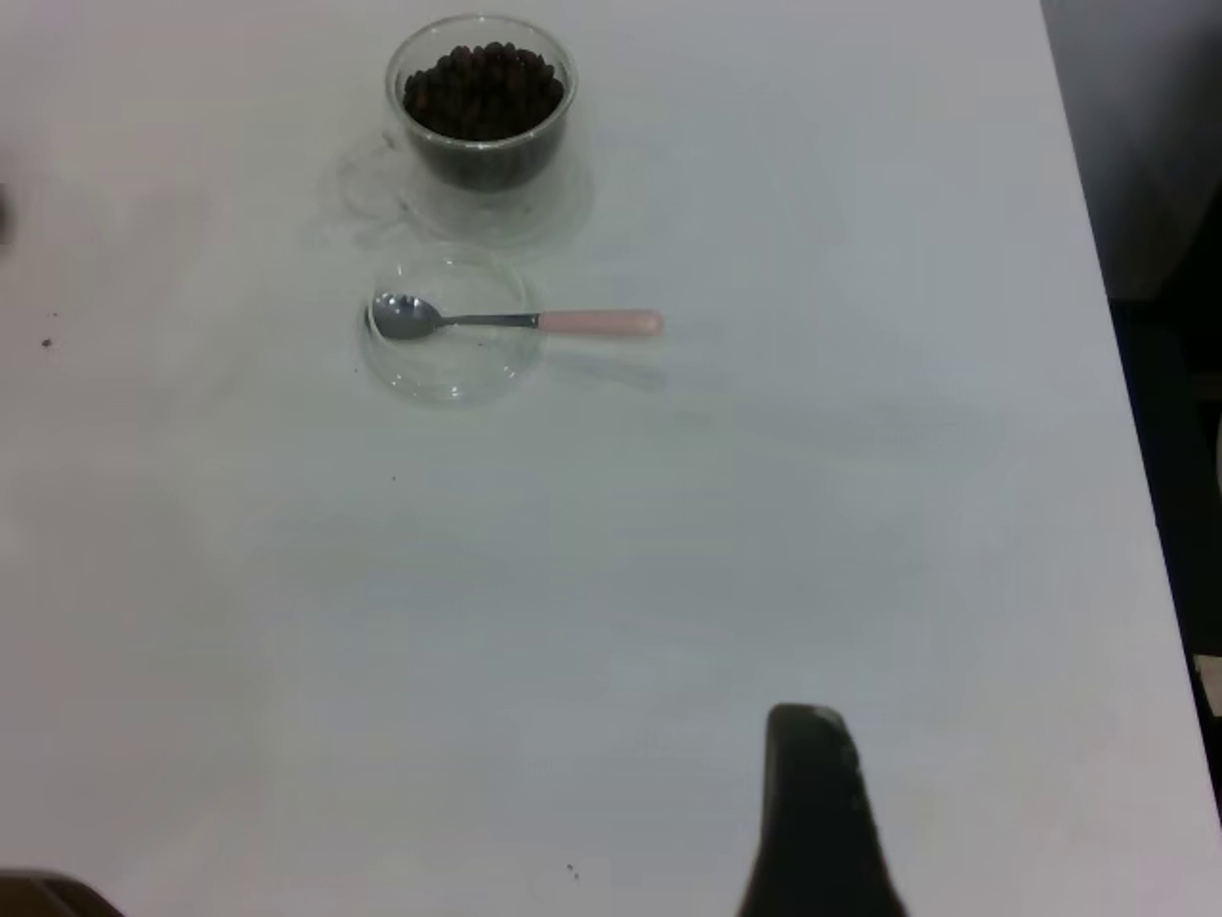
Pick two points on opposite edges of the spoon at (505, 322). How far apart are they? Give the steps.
Actual span ~ 13.8 cm
Opposite edges: (369, 314), (659, 333)
Span in pixels = sqrt((659 - 369)**2 + (333 - 314)**2) = 291 px
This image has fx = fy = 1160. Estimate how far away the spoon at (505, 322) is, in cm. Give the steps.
Distance = focal length * actual span / span in pixels = 1160 * 13.8 / 291 = 55.0 cm
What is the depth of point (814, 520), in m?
0.512
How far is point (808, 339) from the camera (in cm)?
55.9
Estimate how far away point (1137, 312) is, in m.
1.016
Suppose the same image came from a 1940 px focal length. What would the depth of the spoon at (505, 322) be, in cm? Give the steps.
Distance = focal length * actual span / span in pixels = 1940 * 13.8 / 291 = 92.0 cm
